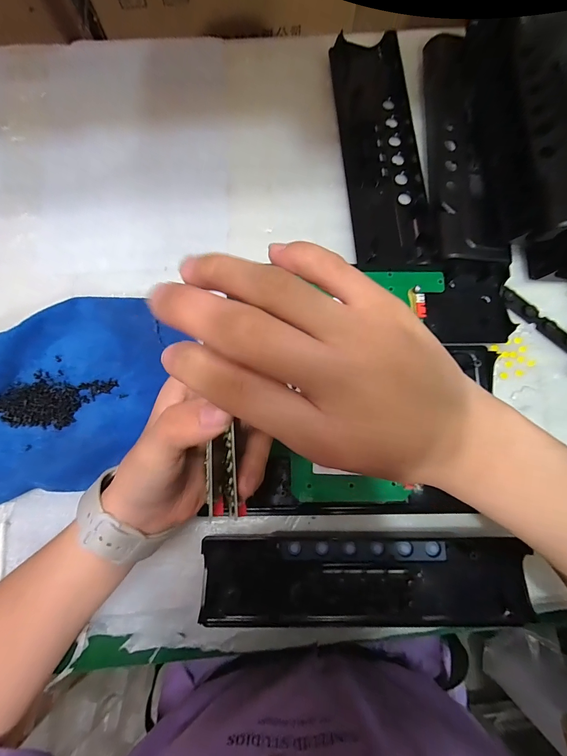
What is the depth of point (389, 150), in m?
0.33
